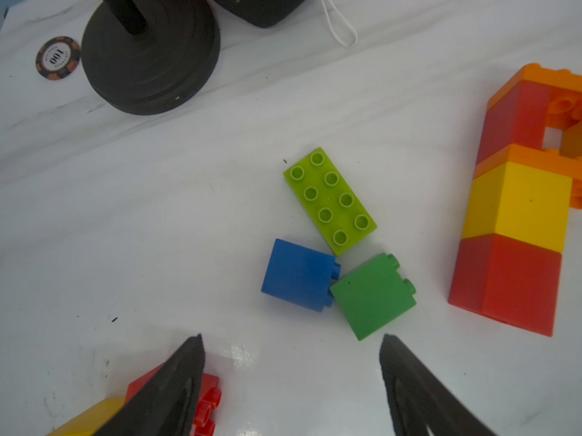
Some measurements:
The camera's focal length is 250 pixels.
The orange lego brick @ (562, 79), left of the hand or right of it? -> right
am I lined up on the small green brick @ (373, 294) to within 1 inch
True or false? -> false
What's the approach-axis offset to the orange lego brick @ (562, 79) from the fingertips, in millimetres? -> 91 millimetres
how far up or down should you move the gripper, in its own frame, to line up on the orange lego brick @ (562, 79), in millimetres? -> 89 millimetres up
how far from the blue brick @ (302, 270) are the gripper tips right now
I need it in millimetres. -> 54 millimetres
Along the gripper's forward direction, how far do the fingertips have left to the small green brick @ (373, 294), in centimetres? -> 4.3 centimetres
